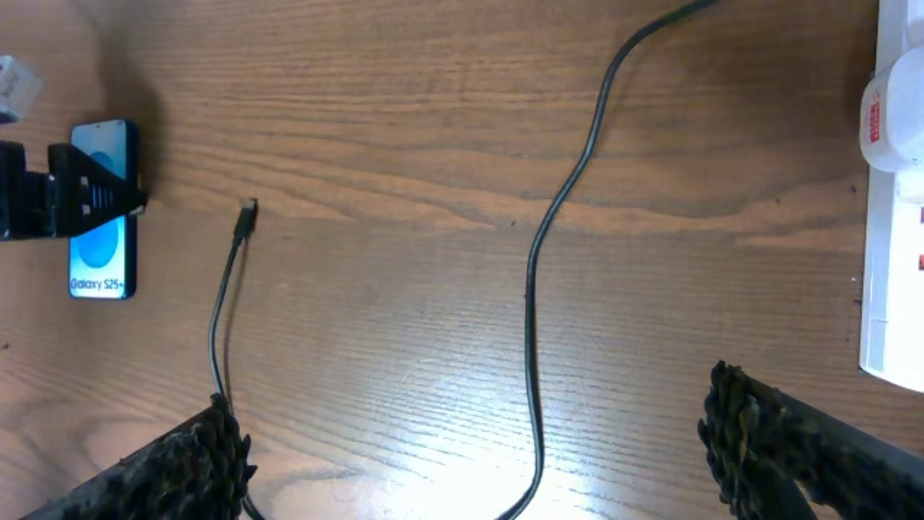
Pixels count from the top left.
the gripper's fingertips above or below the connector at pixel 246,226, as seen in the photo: below
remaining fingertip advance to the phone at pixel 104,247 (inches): 11.6
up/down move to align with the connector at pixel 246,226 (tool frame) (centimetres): down: 5.6
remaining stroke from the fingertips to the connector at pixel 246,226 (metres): 0.264
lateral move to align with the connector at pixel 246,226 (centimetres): left: 16.4
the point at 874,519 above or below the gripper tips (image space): below
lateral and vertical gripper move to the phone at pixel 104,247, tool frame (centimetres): left: 30.7, then down: 8.7
